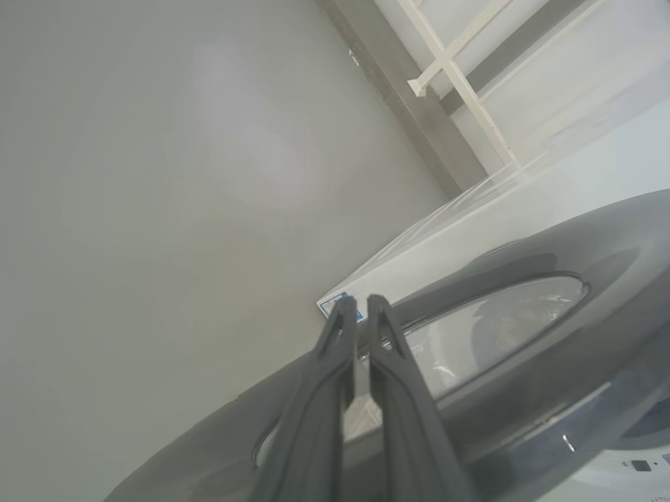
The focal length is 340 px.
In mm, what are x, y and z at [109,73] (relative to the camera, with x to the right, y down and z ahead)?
(-515, -408, 839)

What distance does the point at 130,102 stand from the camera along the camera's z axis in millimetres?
832

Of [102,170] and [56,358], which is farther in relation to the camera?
[102,170]

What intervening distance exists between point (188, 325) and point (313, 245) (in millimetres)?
370

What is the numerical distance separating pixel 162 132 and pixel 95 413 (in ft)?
1.99

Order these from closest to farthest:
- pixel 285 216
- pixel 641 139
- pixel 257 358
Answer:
pixel 641 139 → pixel 257 358 → pixel 285 216

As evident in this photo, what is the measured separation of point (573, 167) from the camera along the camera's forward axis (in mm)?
361

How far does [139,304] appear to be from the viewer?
0.65 meters

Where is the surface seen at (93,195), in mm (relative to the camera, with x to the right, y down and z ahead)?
(-457, -104, 693)

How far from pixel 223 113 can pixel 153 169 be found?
28.5 cm

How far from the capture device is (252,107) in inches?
41.01

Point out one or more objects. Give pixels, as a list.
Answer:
- white railing (456, 77)

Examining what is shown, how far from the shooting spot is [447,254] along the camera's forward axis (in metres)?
0.49

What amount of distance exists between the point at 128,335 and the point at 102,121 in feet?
1.55

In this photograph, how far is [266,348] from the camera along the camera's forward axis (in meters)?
0.73

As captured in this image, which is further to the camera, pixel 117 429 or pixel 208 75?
pixel 208 75

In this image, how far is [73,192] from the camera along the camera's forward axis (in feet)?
2.22

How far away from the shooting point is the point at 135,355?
0.60 m
